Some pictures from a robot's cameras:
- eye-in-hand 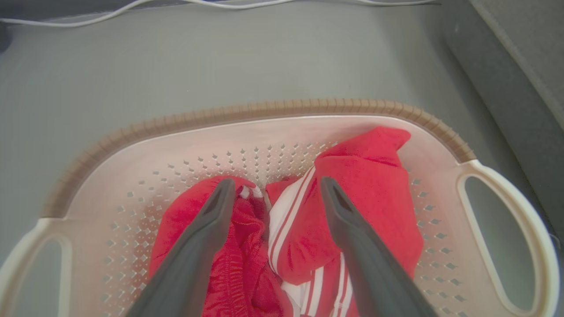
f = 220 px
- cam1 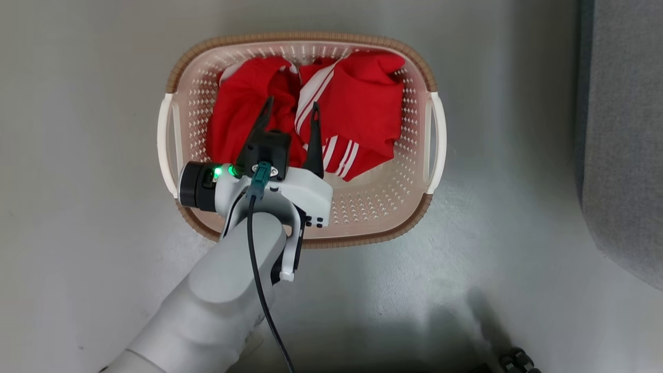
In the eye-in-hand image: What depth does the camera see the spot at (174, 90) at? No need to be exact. 14 inches
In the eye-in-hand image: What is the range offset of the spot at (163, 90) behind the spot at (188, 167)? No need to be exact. 6 inches
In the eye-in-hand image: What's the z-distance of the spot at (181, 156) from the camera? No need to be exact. 7 inches
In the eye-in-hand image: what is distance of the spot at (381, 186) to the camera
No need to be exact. 6 inches
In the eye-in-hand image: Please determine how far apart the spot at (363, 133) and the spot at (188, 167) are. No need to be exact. 6 inches
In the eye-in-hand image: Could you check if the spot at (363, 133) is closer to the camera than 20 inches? yes
